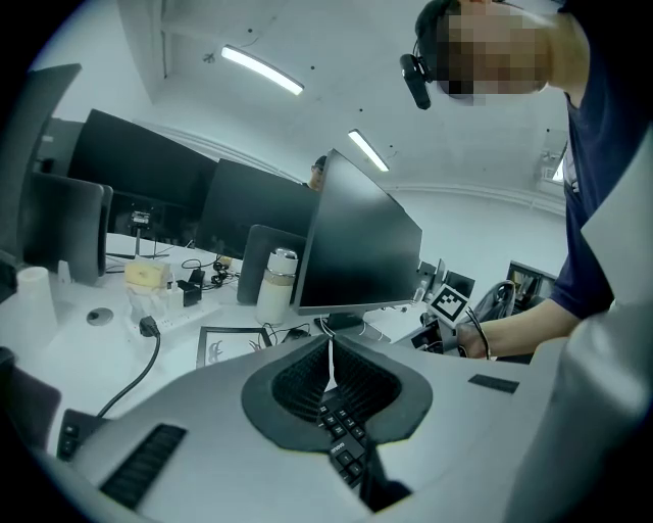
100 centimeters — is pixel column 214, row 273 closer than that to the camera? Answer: yes
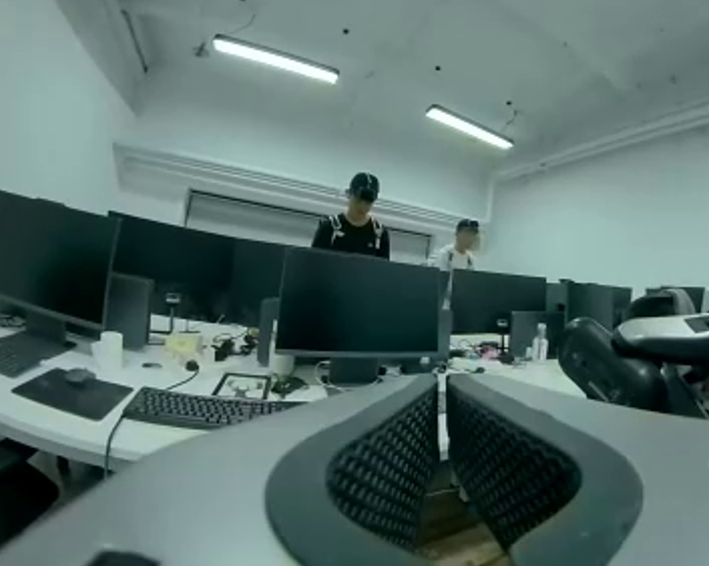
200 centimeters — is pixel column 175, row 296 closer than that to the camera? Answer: yes
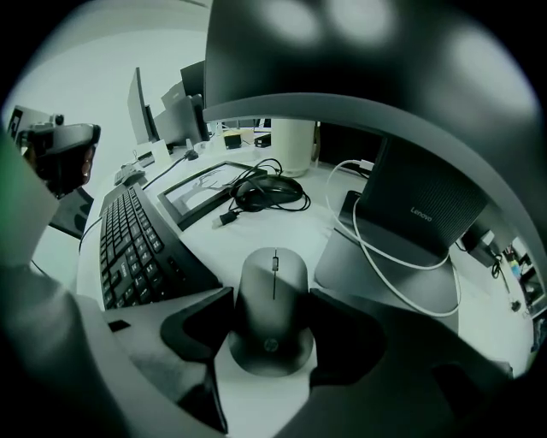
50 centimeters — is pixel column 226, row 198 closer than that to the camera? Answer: yes
